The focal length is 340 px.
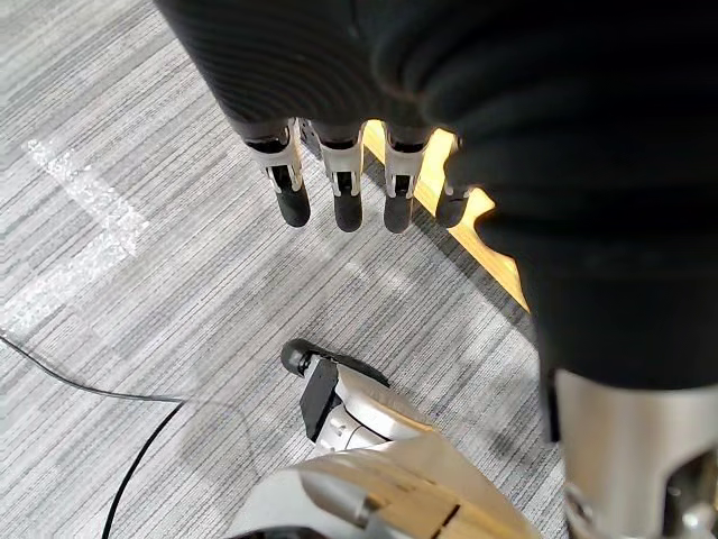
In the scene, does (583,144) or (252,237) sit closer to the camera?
(583,144)

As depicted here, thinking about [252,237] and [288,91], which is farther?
[252,237]

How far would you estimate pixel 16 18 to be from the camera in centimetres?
61.3

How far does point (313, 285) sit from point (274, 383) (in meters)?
0.172

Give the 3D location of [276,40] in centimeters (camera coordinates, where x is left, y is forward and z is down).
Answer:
(1.5, 5.6, -3.9)

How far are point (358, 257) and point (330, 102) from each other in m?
0.517

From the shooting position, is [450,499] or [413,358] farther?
[413,358]

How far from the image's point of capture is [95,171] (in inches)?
23.21

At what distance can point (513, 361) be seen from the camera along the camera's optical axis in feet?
1.915

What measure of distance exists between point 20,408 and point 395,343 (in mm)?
598

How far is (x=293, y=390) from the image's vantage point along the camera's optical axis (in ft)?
1.823

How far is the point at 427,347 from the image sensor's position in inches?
22.63

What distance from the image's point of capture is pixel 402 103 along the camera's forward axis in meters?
0.076

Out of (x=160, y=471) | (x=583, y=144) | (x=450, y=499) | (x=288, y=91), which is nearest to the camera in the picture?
(x=583, y=144)

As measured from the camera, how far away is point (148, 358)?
0.550 meters

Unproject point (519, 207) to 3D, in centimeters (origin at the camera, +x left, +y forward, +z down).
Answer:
(-2.5, 5.5, -1.2)

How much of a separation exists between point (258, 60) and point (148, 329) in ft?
2.002

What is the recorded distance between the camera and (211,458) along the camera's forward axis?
536mm

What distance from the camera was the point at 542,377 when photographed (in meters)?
0.072

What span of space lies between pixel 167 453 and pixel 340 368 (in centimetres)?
38.1

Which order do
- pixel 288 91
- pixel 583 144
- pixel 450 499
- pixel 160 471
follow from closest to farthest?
pixel 583 144 < pixel 288 91 < pixel 450 499 < pixel 160 471

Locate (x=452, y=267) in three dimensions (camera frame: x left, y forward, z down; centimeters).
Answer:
(-14.9, 60.0, -2.1)

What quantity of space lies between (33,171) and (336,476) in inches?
29.98
